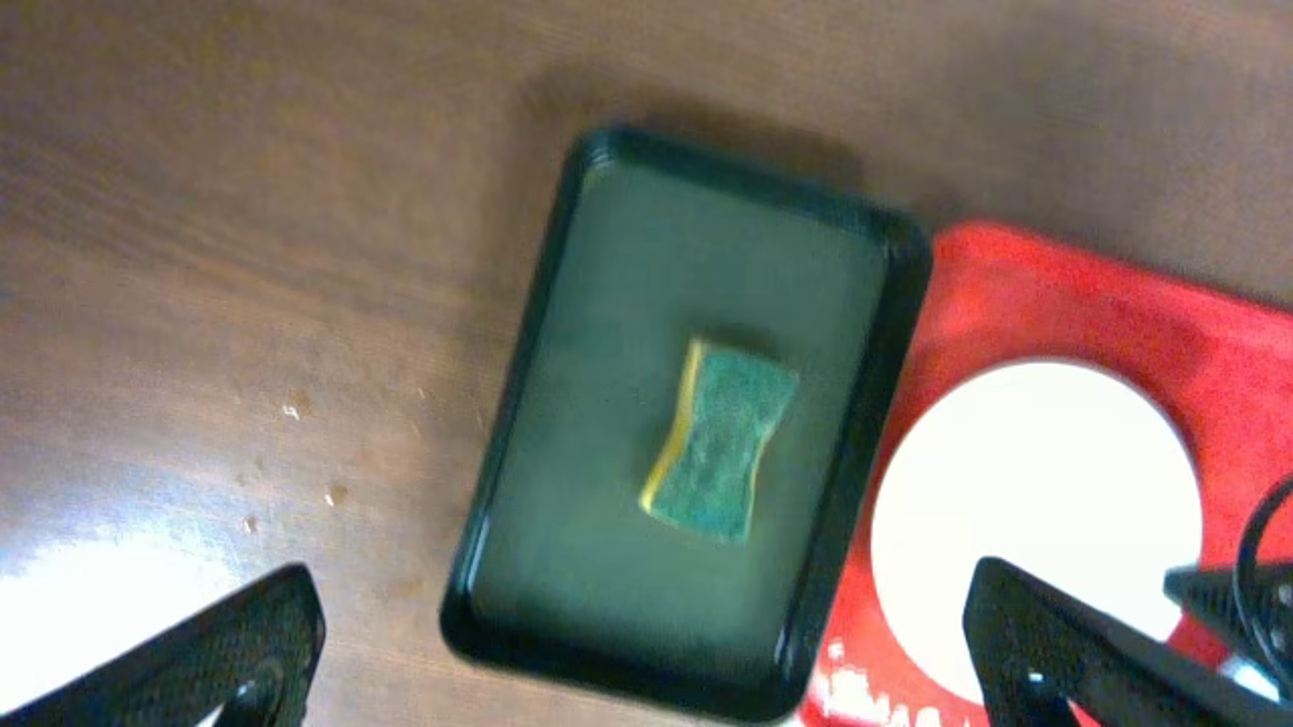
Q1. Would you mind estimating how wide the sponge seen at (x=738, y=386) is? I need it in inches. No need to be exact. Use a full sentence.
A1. To grasp the sponge seen at (x=738, y=386), the gripper must open about 2 inches.

